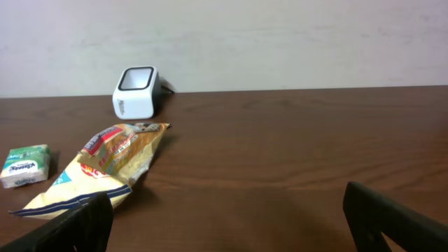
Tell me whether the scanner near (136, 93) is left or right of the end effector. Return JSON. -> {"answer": "left"}
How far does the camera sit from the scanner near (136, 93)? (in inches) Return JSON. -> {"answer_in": 19.2}
